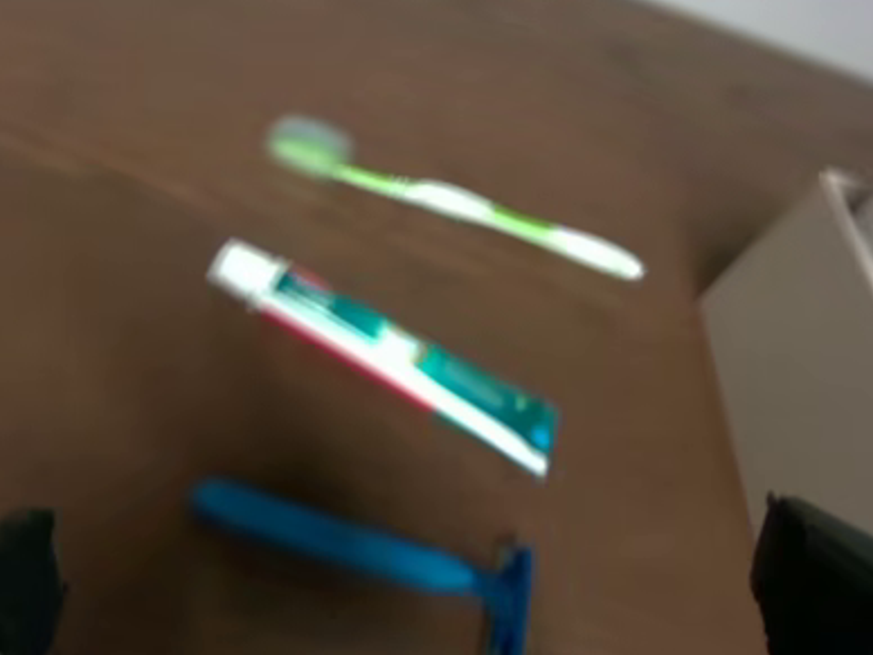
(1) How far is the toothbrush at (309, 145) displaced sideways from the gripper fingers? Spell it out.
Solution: left: forty millimetres
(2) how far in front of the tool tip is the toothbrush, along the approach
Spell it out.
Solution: two hundred sixty-five millimetres
